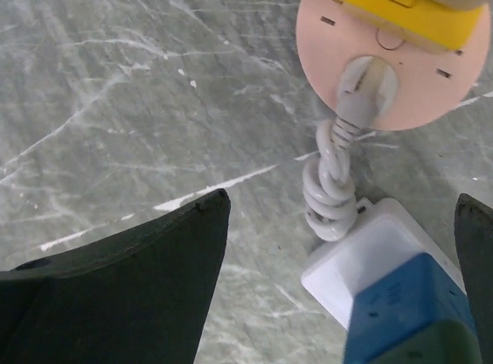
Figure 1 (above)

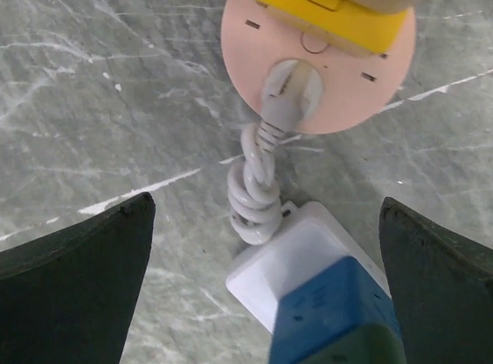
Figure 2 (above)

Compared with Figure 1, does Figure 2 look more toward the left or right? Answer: right
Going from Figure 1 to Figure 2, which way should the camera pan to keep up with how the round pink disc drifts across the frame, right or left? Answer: left
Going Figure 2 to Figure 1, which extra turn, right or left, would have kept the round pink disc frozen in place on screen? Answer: right
